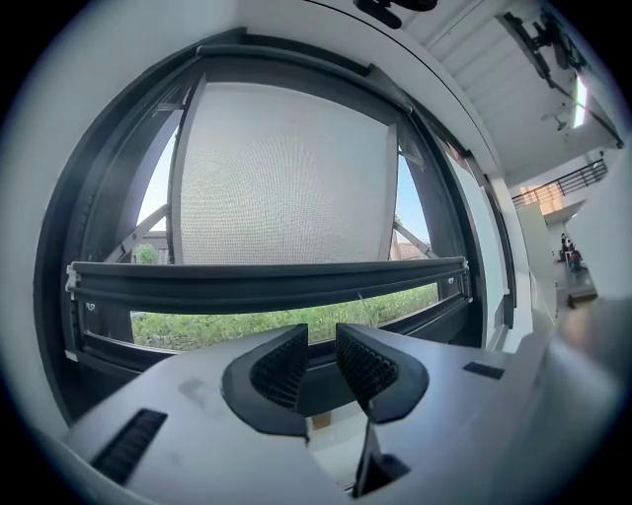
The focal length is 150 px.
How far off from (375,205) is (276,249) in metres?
0.423

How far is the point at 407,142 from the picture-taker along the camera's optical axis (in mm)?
478

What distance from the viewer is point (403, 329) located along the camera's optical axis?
198 mm

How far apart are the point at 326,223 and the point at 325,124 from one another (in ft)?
1.195

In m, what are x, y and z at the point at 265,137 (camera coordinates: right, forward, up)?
(-0.167, 0.382, 0.355)

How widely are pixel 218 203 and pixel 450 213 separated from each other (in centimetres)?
69.5

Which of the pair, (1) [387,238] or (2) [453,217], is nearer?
(2) [453,217]

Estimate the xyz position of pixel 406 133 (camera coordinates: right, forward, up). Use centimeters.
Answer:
(36.1, 46.9, 49.1)

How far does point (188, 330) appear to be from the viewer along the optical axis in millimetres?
782

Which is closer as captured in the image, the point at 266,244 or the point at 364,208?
the point at 266,244

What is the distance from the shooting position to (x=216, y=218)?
379 millimetres

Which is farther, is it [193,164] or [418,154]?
[418,154]

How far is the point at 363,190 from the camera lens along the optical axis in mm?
545

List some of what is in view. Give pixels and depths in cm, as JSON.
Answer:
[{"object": "screen", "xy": [286, 178], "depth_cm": 43.4}]

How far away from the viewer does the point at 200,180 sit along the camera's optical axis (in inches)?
13.38

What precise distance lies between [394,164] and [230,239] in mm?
684

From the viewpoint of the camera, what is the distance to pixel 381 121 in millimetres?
505

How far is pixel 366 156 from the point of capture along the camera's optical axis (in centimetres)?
52.2
